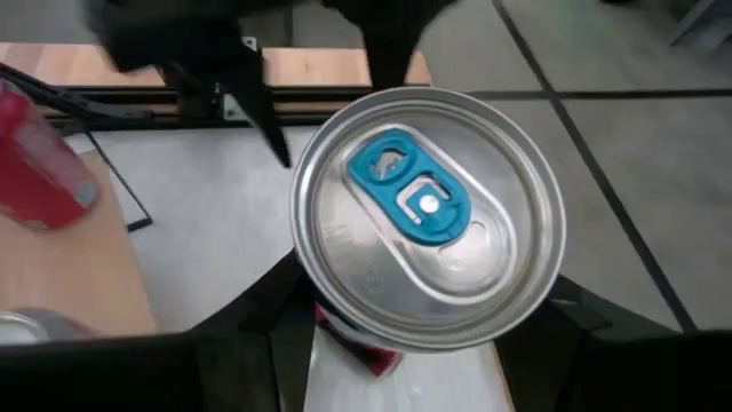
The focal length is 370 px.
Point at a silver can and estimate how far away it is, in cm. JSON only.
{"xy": [428, 207], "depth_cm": 6.9}
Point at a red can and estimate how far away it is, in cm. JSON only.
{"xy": [49, 189], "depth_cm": 27.5}
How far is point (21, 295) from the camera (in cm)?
27.8
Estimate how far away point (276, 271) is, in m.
0.085
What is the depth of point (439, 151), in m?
0.075
